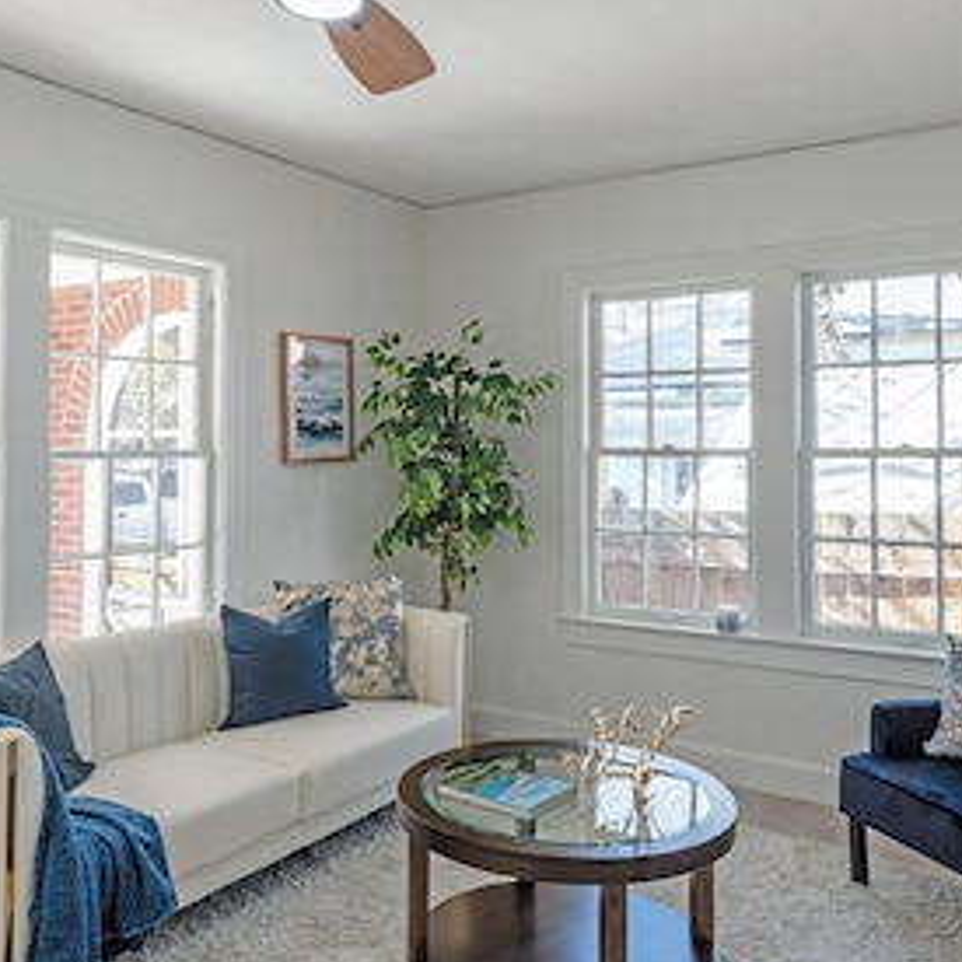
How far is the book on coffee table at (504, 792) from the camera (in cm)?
287.9
